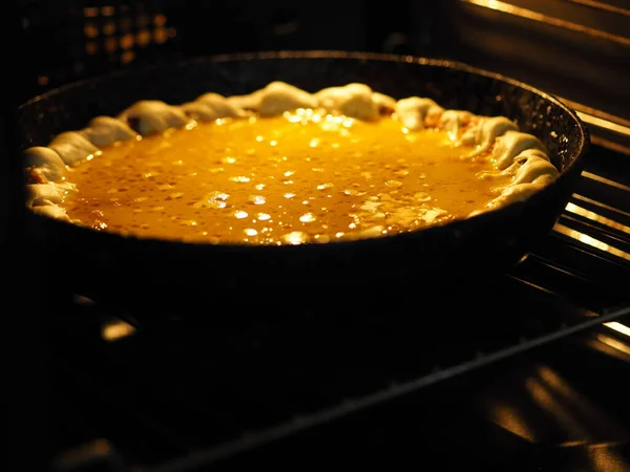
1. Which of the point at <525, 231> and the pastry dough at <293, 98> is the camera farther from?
pastry dough at <293, 98>
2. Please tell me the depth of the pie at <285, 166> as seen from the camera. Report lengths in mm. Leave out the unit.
649
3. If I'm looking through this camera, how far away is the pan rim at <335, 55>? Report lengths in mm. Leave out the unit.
739
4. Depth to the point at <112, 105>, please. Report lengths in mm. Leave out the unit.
707
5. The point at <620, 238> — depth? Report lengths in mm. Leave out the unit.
601
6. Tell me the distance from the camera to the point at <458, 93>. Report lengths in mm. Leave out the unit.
706
